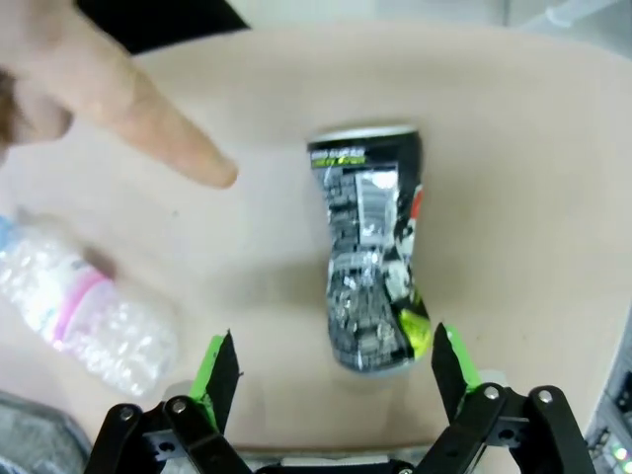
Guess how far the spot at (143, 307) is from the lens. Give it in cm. Looks like 20.2cm.
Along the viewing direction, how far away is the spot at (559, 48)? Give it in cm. 14.8cm, roughly.
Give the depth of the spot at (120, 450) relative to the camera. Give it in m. The spot at (120, 450) sits about 0.074m away.
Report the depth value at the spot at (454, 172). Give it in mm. It's 174mm away.
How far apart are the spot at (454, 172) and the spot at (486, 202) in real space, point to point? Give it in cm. Roughly 2.4cm in a straight line.
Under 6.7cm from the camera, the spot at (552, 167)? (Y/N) N
